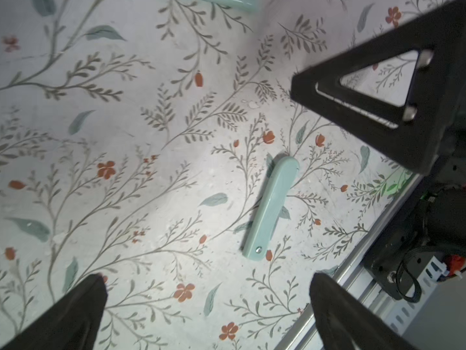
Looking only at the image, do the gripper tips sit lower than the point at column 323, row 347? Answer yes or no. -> no
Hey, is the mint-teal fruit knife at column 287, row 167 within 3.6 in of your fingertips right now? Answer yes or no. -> no
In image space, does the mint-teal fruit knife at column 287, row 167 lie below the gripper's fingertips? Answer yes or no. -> no
